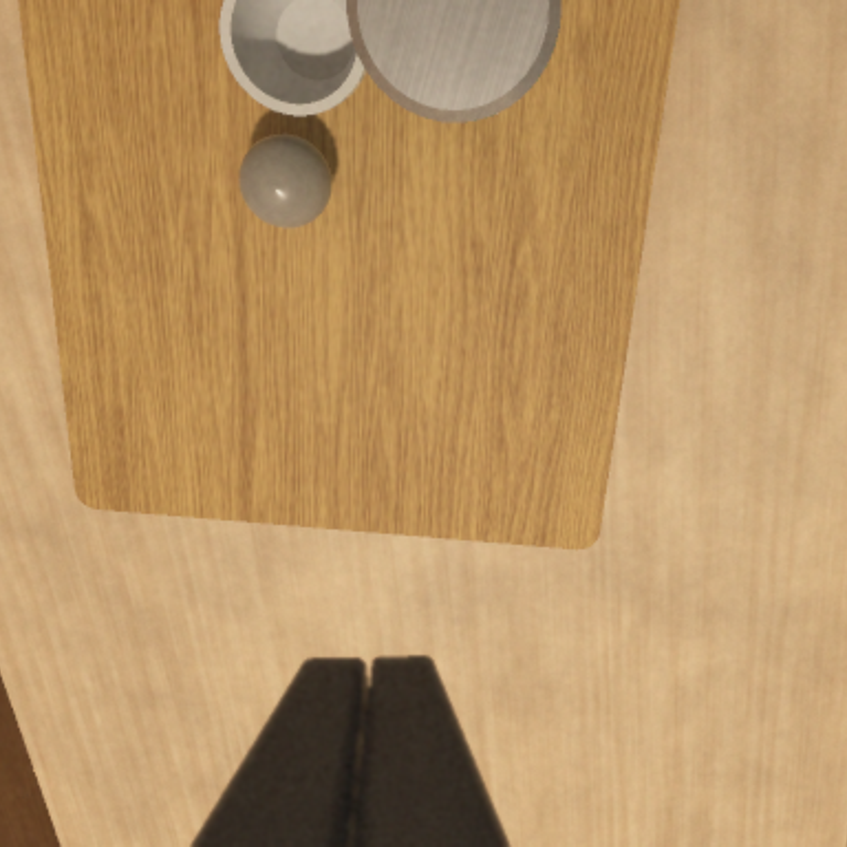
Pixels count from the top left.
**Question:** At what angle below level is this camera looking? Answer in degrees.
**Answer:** 67

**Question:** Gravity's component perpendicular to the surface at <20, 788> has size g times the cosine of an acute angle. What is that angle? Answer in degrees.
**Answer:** 90

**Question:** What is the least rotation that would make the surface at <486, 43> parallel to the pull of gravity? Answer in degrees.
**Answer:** 90

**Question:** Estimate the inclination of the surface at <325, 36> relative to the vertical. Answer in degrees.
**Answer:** 90

